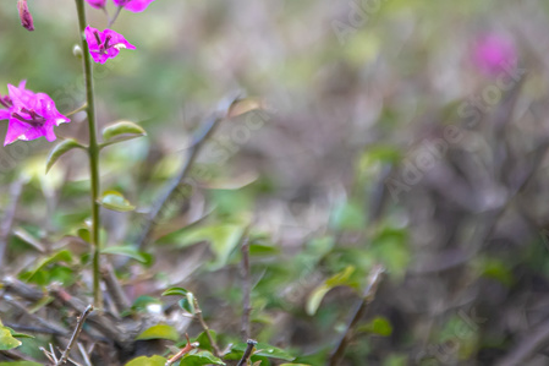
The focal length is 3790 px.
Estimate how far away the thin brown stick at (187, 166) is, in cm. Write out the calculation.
Endpoints: (241, 95), (136, 244)
True span ≈ 9.9 cm
Span in the image = √((241 − 136)² + (244 − 95)²) = 182 px
Distance = focal length × true span / span in the image = 3790 × 9.9 / 182 = 206.2 cm
